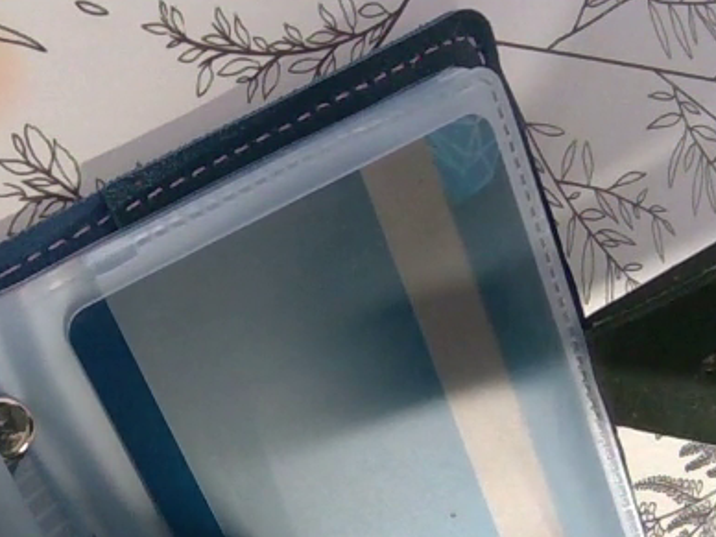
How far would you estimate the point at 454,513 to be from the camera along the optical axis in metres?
0.104

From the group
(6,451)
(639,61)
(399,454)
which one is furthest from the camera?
(639,61)

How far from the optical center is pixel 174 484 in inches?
3.44

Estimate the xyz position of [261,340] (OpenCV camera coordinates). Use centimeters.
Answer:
(-1.1, 0.8, 9.0)

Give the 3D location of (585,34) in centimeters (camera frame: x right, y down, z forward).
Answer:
(3.4, -3.6, 13.2)

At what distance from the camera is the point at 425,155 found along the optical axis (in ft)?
0.314

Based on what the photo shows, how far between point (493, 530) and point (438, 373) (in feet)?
0.078

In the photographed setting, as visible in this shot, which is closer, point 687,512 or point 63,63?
point 63,63

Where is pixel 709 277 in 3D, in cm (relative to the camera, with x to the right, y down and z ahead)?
(4.1, 0.1, 10.3)

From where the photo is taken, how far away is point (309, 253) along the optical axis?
91mm

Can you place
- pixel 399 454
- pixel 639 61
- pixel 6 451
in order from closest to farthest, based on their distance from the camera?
1. pixel 6 451
2. pixel 399 454
3. pixel 639 61

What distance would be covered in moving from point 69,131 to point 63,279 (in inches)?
0.66

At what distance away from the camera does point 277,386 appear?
91 mm

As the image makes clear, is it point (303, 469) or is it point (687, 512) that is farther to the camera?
point (687, 512)

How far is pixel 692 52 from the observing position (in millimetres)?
147

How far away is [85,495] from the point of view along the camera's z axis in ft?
0.272

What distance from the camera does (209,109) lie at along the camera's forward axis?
9.5cm

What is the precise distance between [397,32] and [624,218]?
5.2 centimetres

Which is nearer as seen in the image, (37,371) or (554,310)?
(37,371)

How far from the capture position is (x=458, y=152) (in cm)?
9.7

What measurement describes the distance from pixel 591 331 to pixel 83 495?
0.067 meters

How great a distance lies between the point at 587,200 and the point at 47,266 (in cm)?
8.6

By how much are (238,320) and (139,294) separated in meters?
0.012
